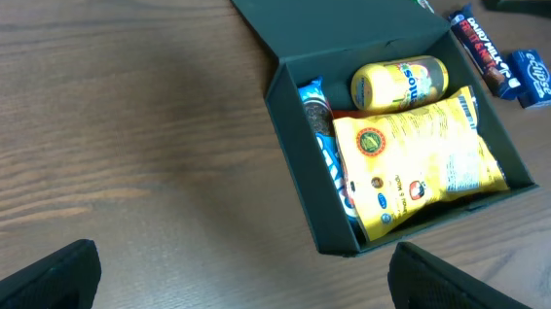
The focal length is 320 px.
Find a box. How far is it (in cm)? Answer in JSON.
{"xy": [333, 22], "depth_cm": 34.2}
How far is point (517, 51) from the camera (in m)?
0.417
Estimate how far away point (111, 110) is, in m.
0.341
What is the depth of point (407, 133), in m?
0.291
